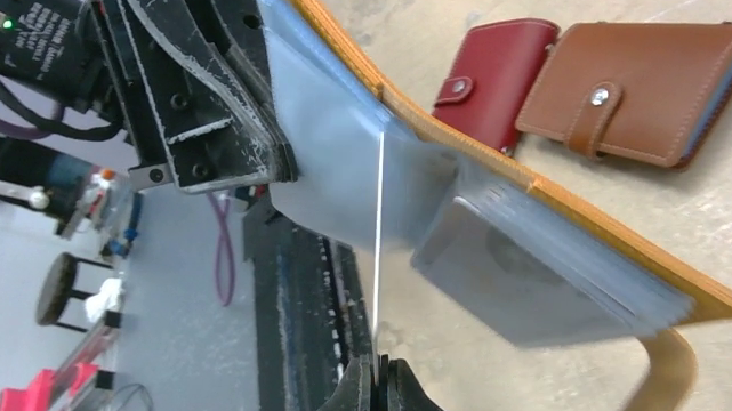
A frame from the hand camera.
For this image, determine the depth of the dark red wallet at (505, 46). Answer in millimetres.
around 335 millimetres
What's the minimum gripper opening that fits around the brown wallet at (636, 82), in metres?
around 0.104 metres
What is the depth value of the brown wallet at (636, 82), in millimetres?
around 257 millimetres
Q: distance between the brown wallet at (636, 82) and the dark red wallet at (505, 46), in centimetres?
around 10.7 centimetres
